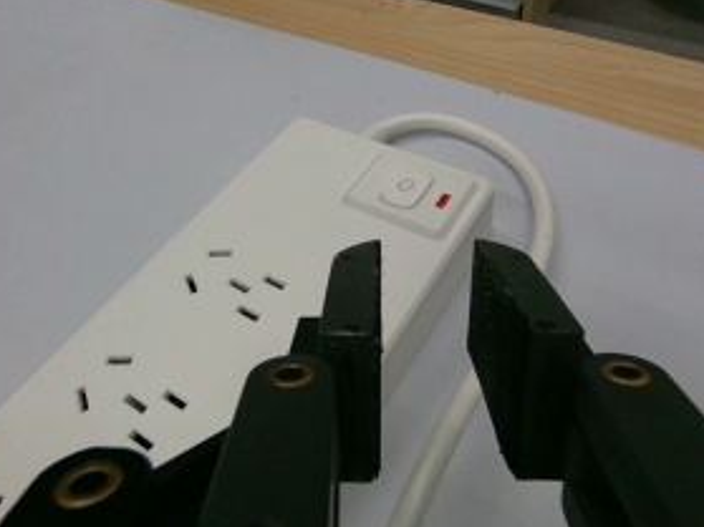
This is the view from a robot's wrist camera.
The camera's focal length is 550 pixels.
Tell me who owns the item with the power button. Can't tell from the photo
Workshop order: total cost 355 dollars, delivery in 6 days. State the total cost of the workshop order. The total cost of the workshop order is 355 dollars.
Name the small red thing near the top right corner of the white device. An indicator light
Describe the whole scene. A white power strip with a power button and several slots lies on a pale surface, with a white cable curving around its far end. Two black gripper fingers reach in from the bottom of the view, and a strip of light wood runs along the top.
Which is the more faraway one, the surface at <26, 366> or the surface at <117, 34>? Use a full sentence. Of the surface at <26, 366> and the surface at <117, 34>, the more remote from the camera is the surface at <117, 34>.
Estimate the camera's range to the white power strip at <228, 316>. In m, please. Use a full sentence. In this image, the depth of the white power strip at <228, 316> is roughly 0.166 m.
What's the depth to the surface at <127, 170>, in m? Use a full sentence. Measured from the camera, the surface at <127, 170> is 0.252 m away.
